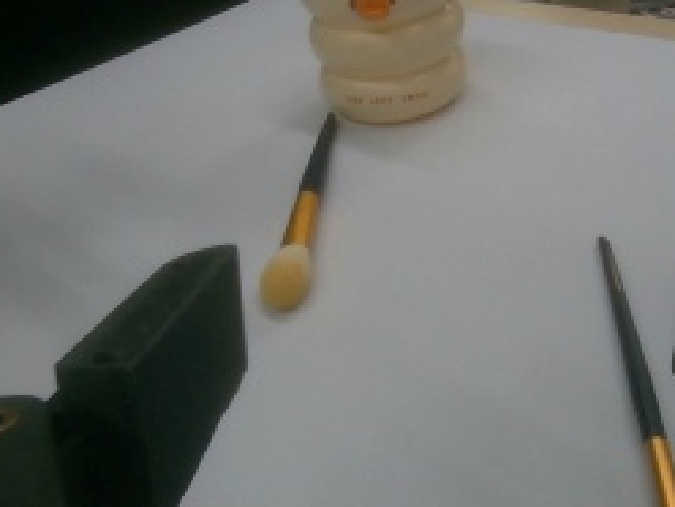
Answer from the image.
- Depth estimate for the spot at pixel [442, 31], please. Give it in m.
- The spot at pixel [442, 31] sits about 0.359 meters away.
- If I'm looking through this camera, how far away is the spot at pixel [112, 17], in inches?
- Its depth is about 31.5 inches.
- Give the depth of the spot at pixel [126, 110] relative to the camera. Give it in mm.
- About 483 millimeters.
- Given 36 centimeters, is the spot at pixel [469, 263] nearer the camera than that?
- Yep
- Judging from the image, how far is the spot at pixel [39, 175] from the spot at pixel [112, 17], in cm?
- Roughly 46.6 centimeters in a straight line.
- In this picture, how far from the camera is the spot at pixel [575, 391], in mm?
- I'd estimate 213 millimeters.
